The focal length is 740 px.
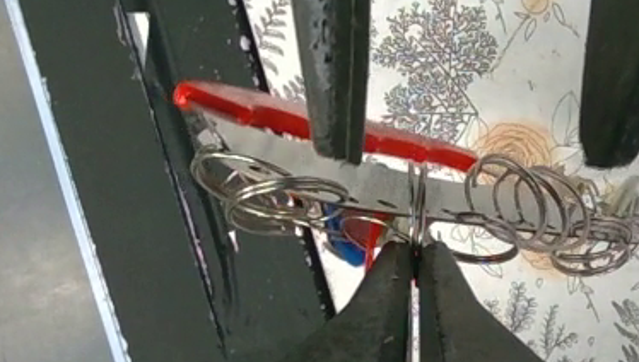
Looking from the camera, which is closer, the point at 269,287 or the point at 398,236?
the point at 398,236

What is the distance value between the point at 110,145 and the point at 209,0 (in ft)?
0.314

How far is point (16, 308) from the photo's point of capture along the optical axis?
1.474ft

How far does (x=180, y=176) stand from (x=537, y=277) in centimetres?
19.2

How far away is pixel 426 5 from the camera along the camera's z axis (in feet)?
1.152

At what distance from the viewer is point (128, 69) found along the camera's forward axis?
40.4 cm

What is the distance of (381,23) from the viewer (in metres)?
0.360

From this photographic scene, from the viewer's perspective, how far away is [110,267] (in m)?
0.424

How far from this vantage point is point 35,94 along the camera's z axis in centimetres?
42.6

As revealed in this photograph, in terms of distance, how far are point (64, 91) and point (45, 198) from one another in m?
0.062

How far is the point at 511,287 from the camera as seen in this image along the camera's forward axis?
1.163ft

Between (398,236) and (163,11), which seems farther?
(163,11)

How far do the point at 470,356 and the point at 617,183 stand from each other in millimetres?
272

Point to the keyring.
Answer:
(262, 108)

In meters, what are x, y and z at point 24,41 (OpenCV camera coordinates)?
(-0.158, -0.076, 0.424)

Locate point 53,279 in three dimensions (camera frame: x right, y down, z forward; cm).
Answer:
(-14.6, 5.5, 43.8)

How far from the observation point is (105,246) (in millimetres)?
424
